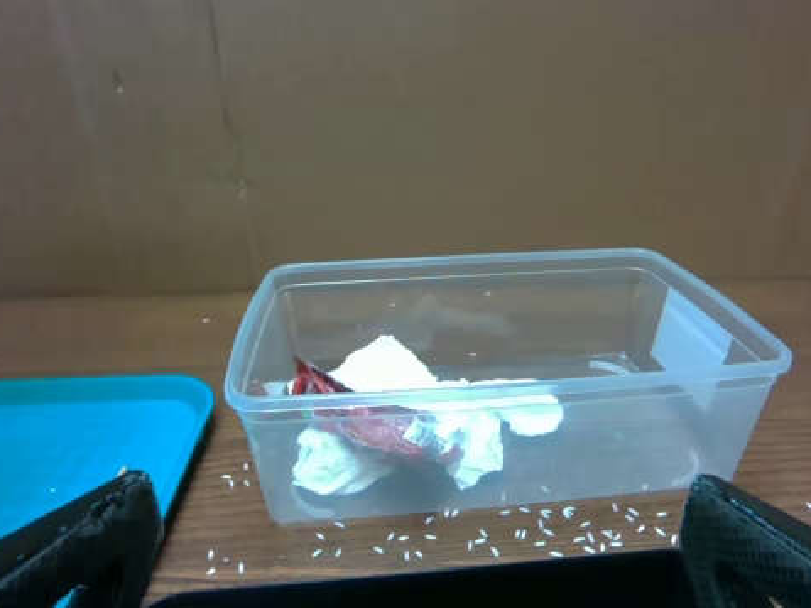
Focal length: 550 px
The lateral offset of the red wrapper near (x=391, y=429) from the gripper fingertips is 0.015 m to the left.
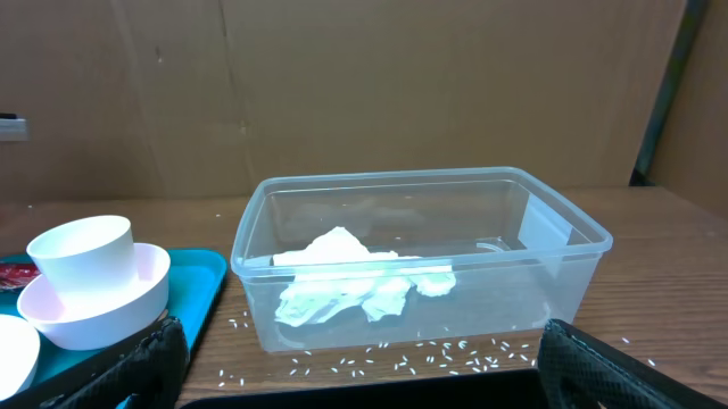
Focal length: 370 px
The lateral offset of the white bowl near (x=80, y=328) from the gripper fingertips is 0.227 m to the left.
